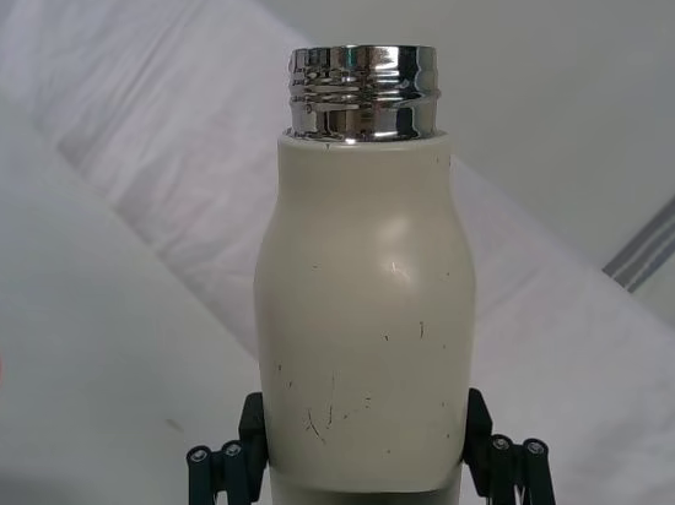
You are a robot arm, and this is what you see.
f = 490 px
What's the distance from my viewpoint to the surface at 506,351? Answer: 50.3 cm
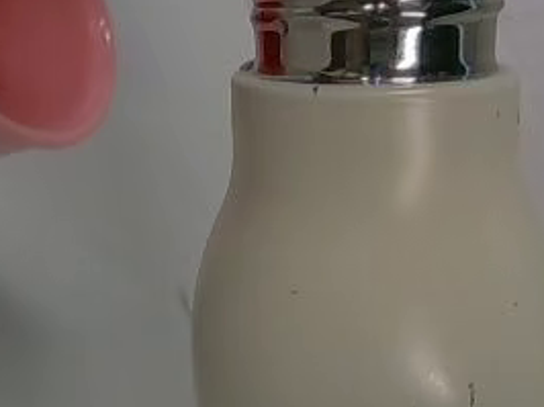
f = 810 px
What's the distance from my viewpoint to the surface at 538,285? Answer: 13.1 cm
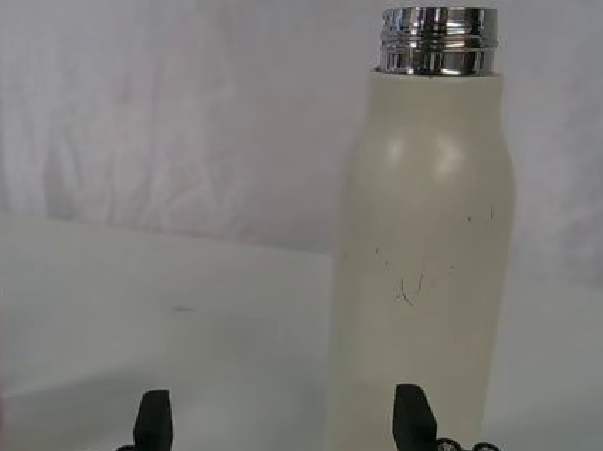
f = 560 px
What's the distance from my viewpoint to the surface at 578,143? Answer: 54.8 cm
